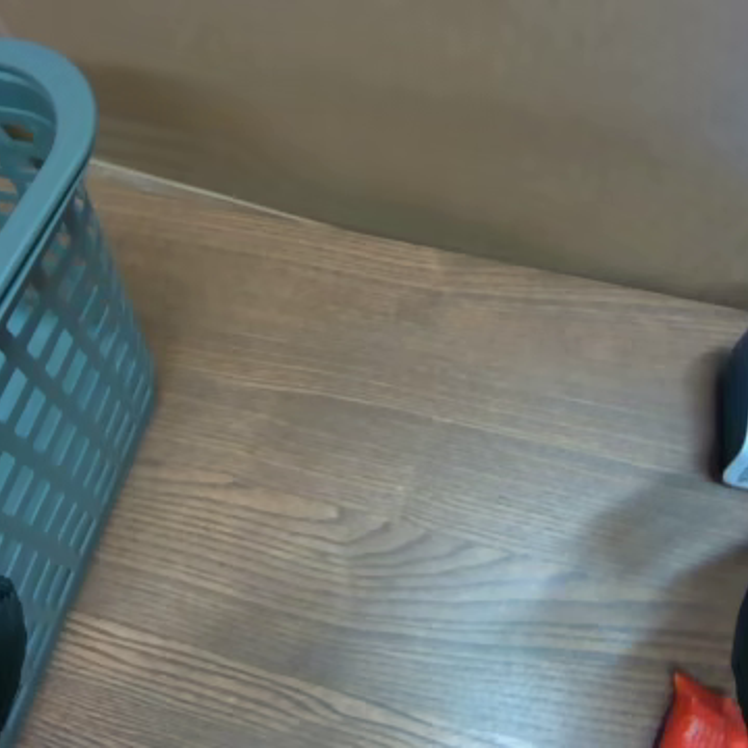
**How much farther forward along the gripper's pointing direction is the small red packet than the fingertips? (Unit: meters)**
I'd say 0.222m.

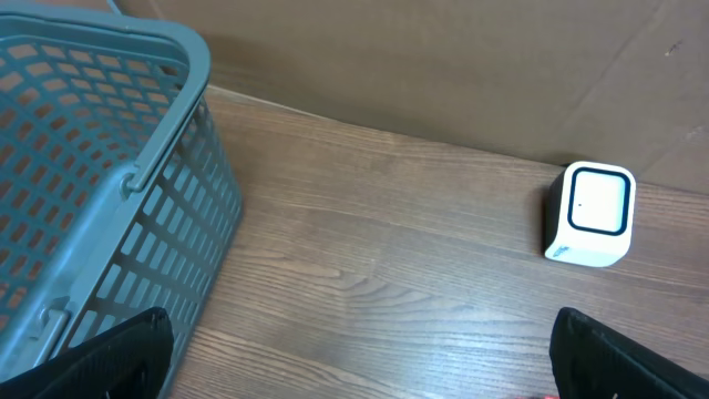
**How much farther forward along the gripper's pointing direction is the teal-grey basket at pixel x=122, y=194 than the fingertips? (Unit: meters)**
I'd say 0.179m.

